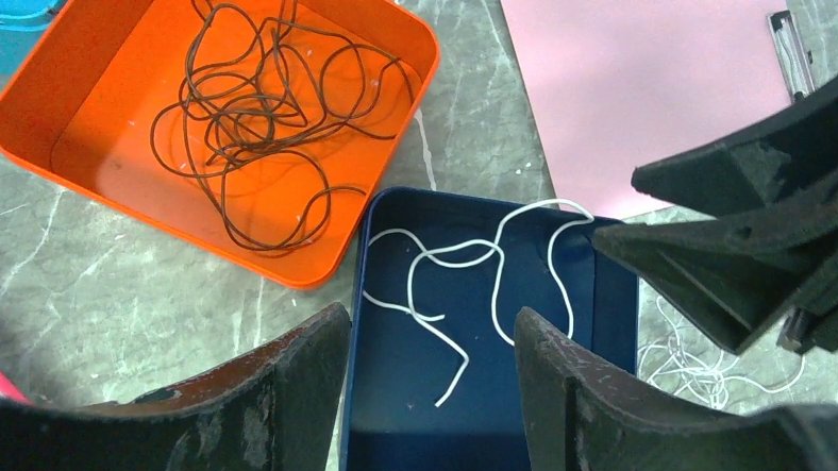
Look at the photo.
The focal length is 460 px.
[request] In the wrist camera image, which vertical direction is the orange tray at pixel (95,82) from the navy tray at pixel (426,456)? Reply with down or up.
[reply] up
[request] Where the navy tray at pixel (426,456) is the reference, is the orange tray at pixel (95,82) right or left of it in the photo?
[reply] left
